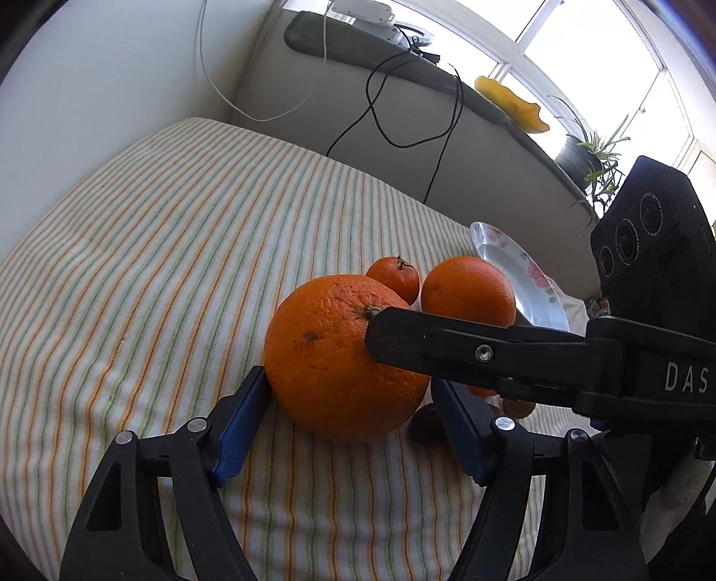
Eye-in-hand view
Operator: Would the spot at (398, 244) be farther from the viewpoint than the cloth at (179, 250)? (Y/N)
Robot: Y
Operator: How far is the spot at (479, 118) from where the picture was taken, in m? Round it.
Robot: About 0.39 meters from the camera.
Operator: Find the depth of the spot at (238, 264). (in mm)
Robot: 154 millimeters, roughly.
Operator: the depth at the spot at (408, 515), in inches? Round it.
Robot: Roughly 4 inches from the viewpoint.
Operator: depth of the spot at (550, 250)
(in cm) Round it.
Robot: 60 centimeters or so.
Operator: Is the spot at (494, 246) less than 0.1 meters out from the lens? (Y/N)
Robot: N
